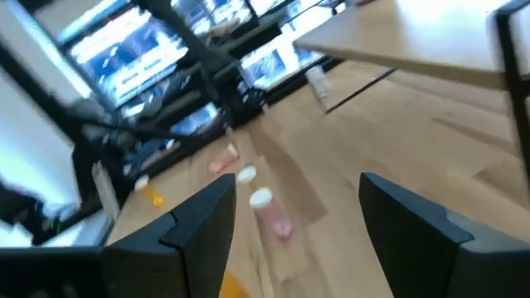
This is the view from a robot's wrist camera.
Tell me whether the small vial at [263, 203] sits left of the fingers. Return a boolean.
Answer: True
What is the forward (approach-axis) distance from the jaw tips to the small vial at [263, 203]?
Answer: 17.8 centimeters
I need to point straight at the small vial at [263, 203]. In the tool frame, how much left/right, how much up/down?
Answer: 2.3 centimeters left, 12.7 centimeters down
